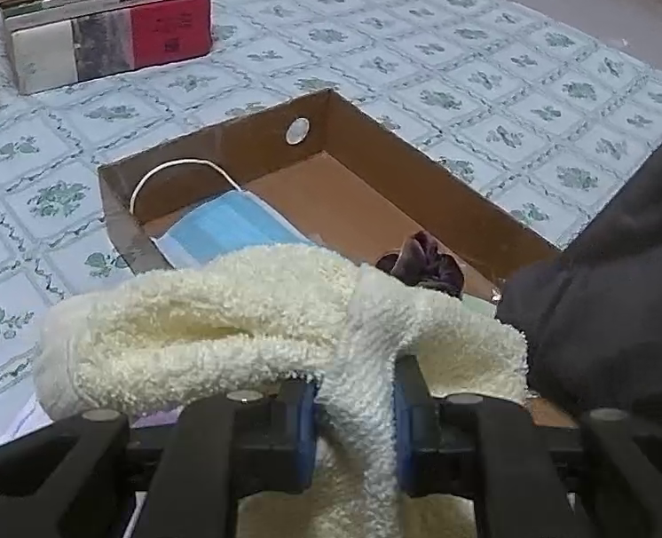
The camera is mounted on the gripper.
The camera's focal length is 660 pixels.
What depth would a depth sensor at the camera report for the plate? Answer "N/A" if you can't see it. N/A
i need the depth for the spot at 122,273 46.4 centimeters
Estimate the distance from the camera to the cream towel at 234,328. Answer "N/A" if you can't see it. 13.5 centimeters
Where in the image can you see a dark scrunchie? Answer "N/A" if you can't see it. 421,261
Give the depth of the mask relative to the camera. Answer "N/A" if you can't see it. 46.8 centimeters
